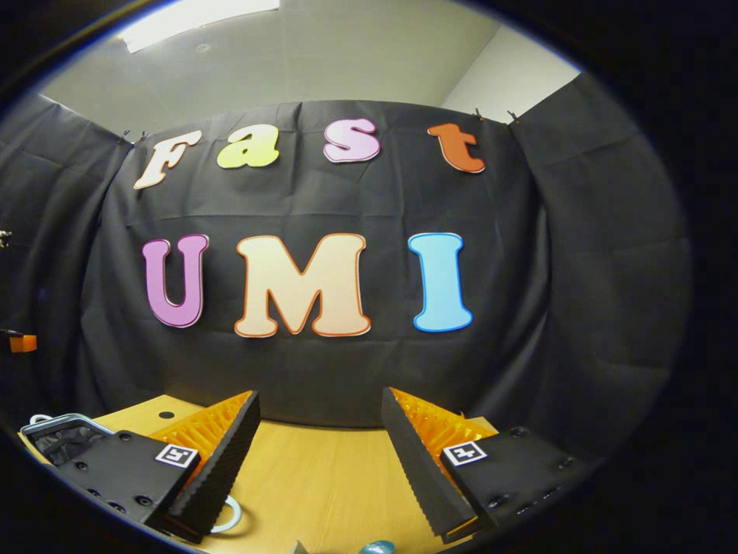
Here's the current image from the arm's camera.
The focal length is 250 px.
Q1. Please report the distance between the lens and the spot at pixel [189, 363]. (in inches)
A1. Approximately 21.4 inches

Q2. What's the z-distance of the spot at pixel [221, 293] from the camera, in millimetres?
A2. Approximately 575 millimetres

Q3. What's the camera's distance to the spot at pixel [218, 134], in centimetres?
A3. Approximately 68.0 centimetres

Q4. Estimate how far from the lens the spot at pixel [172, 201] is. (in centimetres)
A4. Approximately 59.8 centimetres

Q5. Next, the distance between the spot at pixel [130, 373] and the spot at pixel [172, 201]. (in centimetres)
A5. Approximately 73.0 centimetres

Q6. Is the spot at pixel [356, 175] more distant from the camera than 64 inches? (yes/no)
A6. No

